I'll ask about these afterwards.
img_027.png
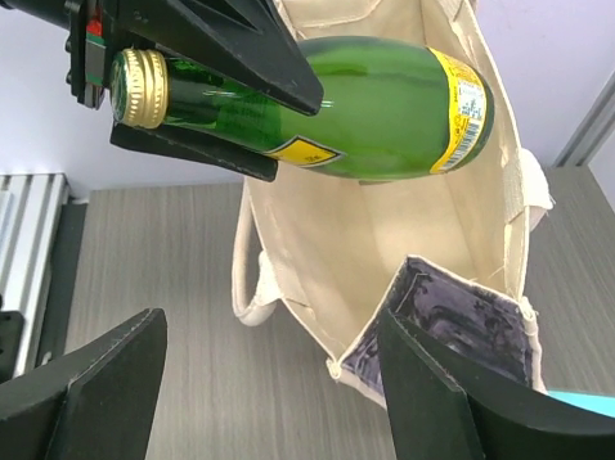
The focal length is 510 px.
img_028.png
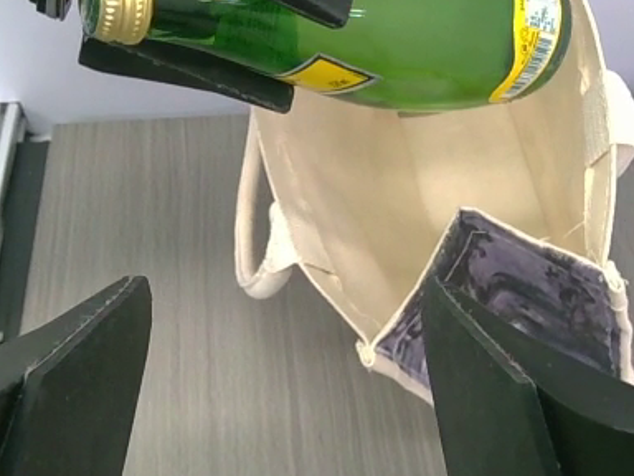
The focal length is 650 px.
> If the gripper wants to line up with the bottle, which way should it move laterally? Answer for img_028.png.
right
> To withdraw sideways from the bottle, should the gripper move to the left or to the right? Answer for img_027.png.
left
